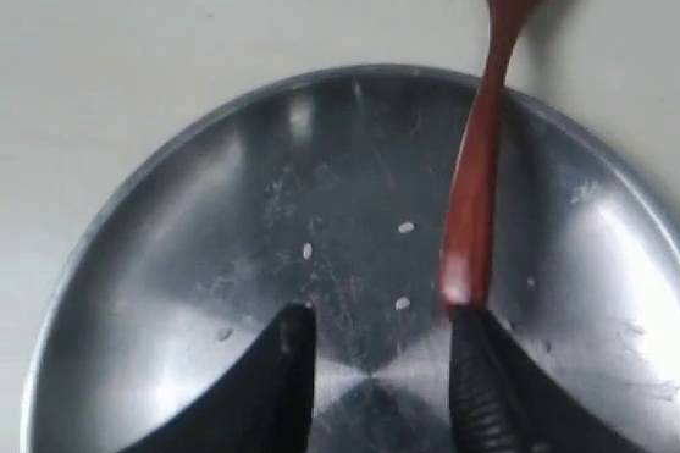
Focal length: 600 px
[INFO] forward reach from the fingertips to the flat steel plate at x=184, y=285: 0.067 metres.
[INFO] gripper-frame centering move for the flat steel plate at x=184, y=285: 0.063 metres left, 0.023 metres down.
